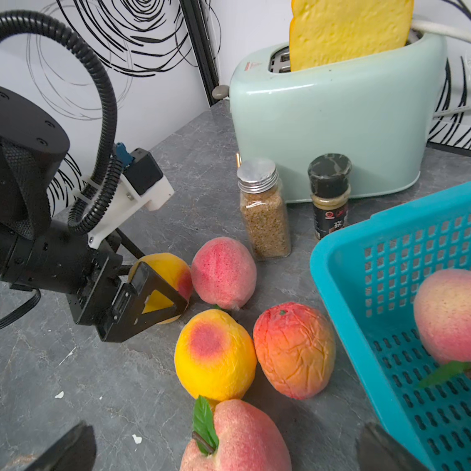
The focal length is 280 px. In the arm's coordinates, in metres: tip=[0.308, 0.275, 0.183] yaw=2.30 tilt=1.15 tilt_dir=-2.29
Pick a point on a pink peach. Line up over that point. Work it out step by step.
Pink peach: pixel (241, 462)
Spot straight below the gripper: (277, 447)
Gap right in the image ~ -0.021 m
Gap up in the image ~ -0.009 m
Image right, in the arm's axes = (cos(yaw), sin(yaw)) = (cos(2.30), sin(2.30)) = (-0.666, 0.746)
Image up, in the arm's axes = (-sin(yaw), cos(yaw)) = (-0.746, -0.666)
Move = gap right * image right + gap up * image up = -0.021 * (-0.666, 0.746) + (-0.009) * (-0.746, -0.666) = (0.021, -0.010) m
Goal = tip + move = (0.308, 0.275) + (0.021, -0.010) = (0.329, 0.265) m
Length of the move = sqrt(0.021**2 + (-0.010)**2) = 0.023 m
Lined up before moving (within 0.02 m)? 0.023 >= 0.02, so no
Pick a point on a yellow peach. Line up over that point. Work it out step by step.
Yellow peach: pixel (166, 264)
Spot straight below the gripper: (277, 447)
Gap right in the image ~ -0.111 m
Gap up in the image ~ 0.166 m
Image right, in the arm's axes = (cos(yaw), sin(yaw)) = (cos(2.30), sin(2.30)) = (-0.666, 0.746)
Image up, in the arm's axes = (-sin(yaw), cos(yaw)) = (-0.746, -0.666)
Move = gap right * image right + gap up * image up = -0.111 * (-0.666, 0.746) + 0.166 * (-0.746, -0.666) = (-0.050, -0.193) m
Goal = tip + move = (0.308, 0.275) + (-0.050, -0.193) = (0.258, 0.082) m
Length of the move = sqrt((-0.050)**2 + (-0.193)**2) = 0.199 m
Lined up before moving (within 0.02 m)? 0.199 >= 0.02, so no
